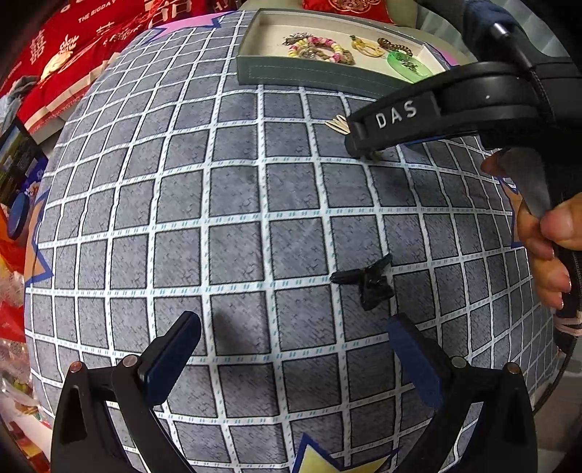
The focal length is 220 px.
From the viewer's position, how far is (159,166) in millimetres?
130

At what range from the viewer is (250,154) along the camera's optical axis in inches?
5.87

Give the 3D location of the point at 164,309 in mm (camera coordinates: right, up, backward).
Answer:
(-83, -39, -124)

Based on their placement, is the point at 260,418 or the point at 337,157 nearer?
the point at 260,418

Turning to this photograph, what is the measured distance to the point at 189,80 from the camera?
140mm

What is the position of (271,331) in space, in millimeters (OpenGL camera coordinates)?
(-14, -54, -139)

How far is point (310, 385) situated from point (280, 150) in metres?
0.17

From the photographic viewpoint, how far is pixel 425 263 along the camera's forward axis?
0.528 ft

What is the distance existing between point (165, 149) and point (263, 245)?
0.334 ft

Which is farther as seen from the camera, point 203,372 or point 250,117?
point 250,117

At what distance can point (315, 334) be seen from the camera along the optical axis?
0.14 m

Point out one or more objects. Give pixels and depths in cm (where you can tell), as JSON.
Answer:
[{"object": "grey checked cloth", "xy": [236, 204], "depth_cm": 14.4}, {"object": "beige tie", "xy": [338, 124]}, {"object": "black bow clip", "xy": [367, 280]}]

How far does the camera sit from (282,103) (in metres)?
0.16

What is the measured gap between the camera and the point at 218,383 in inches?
4.93

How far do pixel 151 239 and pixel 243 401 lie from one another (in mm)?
126

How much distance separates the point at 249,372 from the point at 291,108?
20.4cm

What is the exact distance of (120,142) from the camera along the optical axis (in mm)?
121
